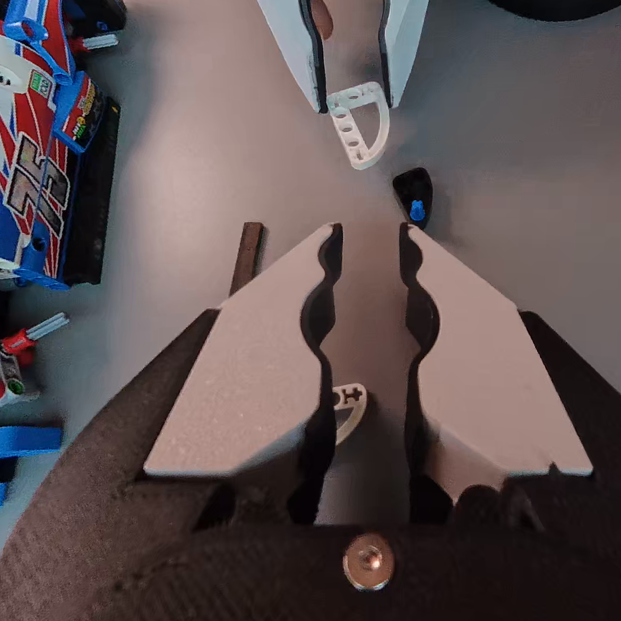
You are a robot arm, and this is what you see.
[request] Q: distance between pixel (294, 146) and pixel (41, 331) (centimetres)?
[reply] 12.4 cm
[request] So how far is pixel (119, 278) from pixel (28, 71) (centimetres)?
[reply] 9.4 cm
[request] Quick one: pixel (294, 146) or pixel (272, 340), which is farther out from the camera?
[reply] pixel (294, 146)
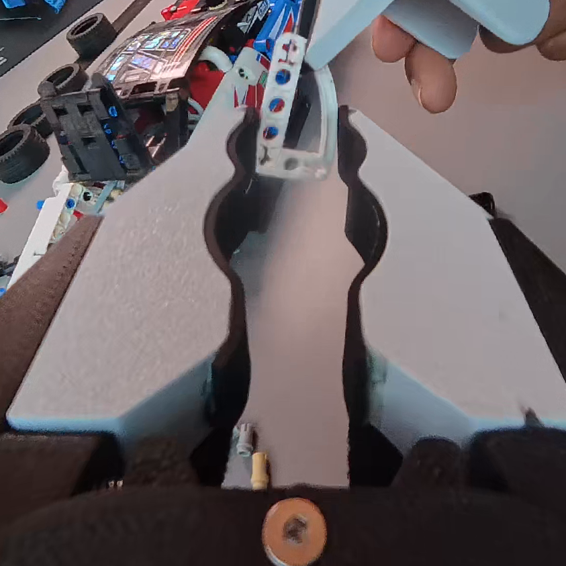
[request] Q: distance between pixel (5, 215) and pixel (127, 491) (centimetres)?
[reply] 36.9 cm
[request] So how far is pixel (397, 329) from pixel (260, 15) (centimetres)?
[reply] 26.9 cm
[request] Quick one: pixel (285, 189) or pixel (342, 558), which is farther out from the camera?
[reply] pixel (285, 189)
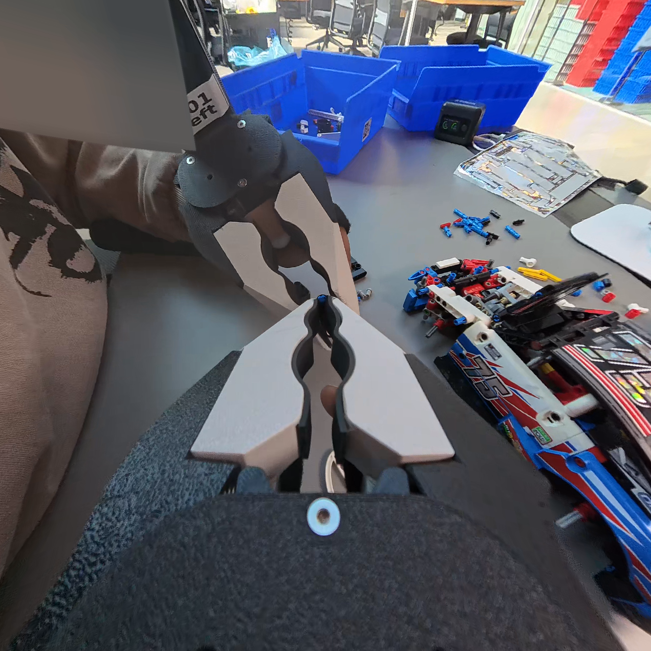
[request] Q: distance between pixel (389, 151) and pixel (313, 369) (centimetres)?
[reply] 47.8 cm
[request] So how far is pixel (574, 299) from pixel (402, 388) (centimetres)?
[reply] 32.4 cm
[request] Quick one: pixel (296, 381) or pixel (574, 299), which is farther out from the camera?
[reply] pixel (574, 299)
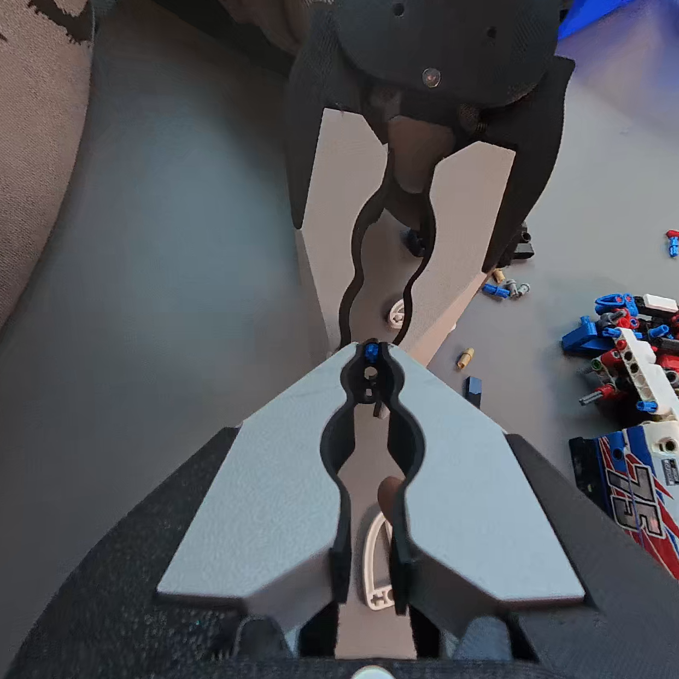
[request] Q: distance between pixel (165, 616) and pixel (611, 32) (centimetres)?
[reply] 58.1 cm
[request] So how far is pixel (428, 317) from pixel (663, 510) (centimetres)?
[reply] 15.2 cm
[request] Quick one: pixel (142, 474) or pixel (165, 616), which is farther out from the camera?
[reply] pixel (142, 474)
